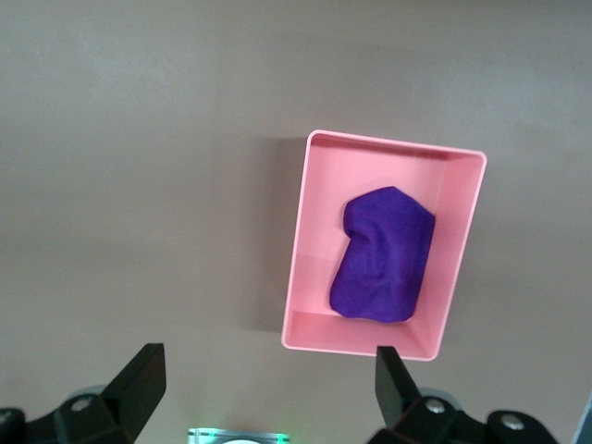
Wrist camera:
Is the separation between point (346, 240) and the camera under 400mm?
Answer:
nope
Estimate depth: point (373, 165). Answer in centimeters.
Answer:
Roughly 57.3cm.
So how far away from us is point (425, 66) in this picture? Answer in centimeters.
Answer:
Looks like 53.9cm.
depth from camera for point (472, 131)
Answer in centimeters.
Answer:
About 56.5cm from the camera.
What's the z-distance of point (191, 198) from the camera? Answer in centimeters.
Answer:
The depth is 57.9cm.
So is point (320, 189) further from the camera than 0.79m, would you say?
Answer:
nope
